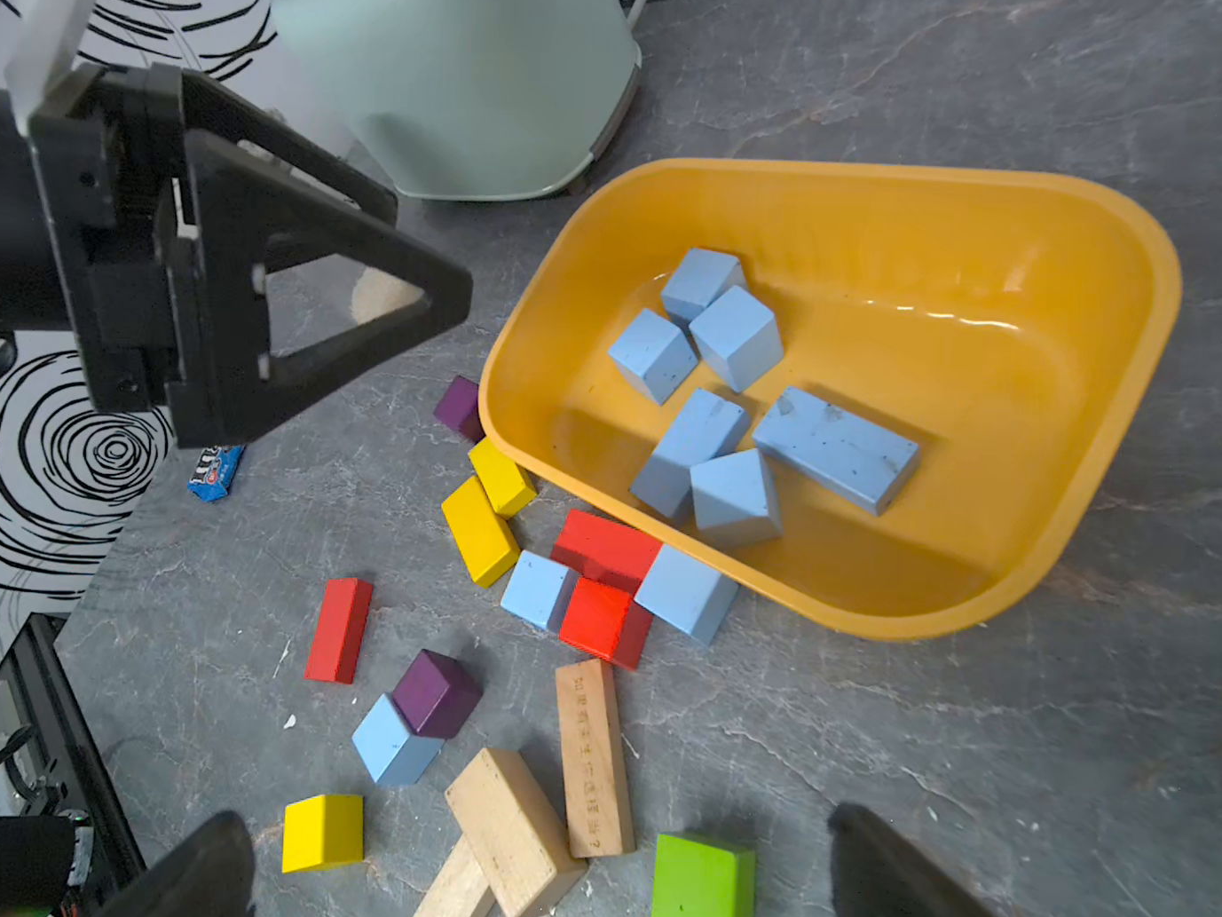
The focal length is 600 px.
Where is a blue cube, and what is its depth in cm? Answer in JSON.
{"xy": [819, 438], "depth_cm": 25.7}
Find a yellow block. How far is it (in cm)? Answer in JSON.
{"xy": [322, 823], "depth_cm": 30.6}
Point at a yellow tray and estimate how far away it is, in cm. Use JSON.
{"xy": [973, 297], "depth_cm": 25.1}
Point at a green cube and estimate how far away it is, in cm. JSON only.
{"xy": [707, 874], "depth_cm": 21.0}
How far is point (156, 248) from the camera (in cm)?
14.2
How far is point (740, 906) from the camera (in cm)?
21.0
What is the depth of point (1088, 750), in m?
0.194
